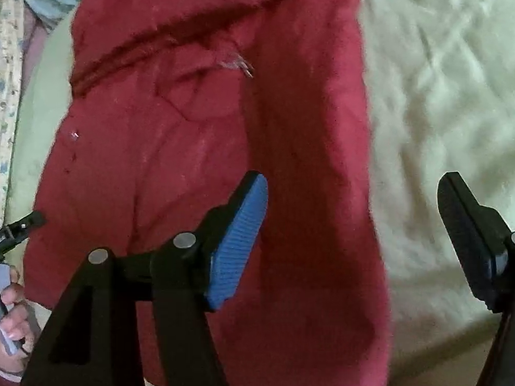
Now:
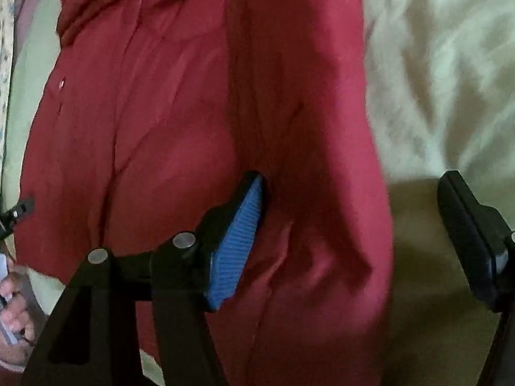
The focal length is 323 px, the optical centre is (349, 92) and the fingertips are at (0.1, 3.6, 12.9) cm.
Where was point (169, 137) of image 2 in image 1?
[195, 209]
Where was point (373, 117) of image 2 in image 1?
[375, 209]
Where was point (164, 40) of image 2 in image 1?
[183, 115]
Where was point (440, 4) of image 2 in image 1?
[434, 109]
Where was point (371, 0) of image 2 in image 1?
[374, 100]
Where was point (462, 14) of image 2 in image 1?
[453, 119]
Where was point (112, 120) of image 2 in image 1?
[133, 181]
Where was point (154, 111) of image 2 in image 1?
[178, 183]
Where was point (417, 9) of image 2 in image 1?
[414, 111]
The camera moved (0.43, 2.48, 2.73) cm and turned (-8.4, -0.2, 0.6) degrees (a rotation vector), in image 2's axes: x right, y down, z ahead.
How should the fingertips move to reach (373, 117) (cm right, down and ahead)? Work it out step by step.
In image 1: (375, 209)
Lens distortion: too large to triangulate
Depth by eye ~ 13.9 cm
Right of the camera = (x - centre x) * depth / focal length = (373 - 349) * 13.9 / 323 = 1.0 cm
Down from the camera = (y - centre y) * depth / focal length = (117 - 92) * 13.9 / 323 = 1.1 cm
From the fingertips = (right, down, depth) - fingertips = (1.0, 1.1, 13.9) - (0.1, 3.6, 12.9) = (0.9, -2.5, 1.0) cm
Between the fingers? no
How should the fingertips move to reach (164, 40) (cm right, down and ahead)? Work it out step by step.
In image 1: (183, 115)
Lens distortion: too large to triangulate
Depth by eye ~ 21.1 cm
Right of the camera ~ -13.9 cm
Down from the camera ~ -4.0 cm
From the fingertips = (right, down, depth) - fingertips = (-13.9, -4.0, 21.1) - (0.1, 3.6, 12.9) = (-14.0, -7.6, 8.2) cm
Between the fingers? no
